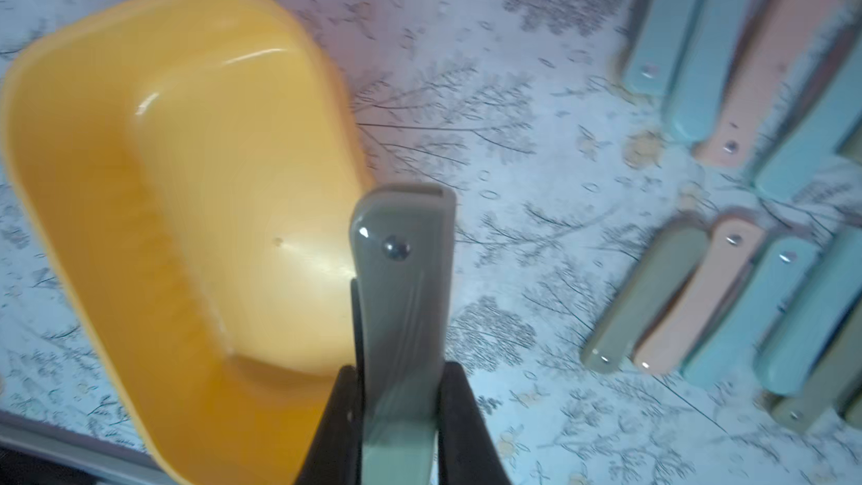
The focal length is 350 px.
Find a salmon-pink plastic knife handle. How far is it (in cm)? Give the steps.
Pixel: (739, 236)
Edges: (648, 373), (747, 220)
Apparent span = √((747 - 648)² + (373 - 220)²) = 182 px
True span ≈ 9.9 cm
Depth = focal length × true span / apparent span = 350 × 9.9 / 182 = 19.0 cm
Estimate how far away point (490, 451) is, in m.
0.07
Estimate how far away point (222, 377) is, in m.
0.24
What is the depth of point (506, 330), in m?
0.22
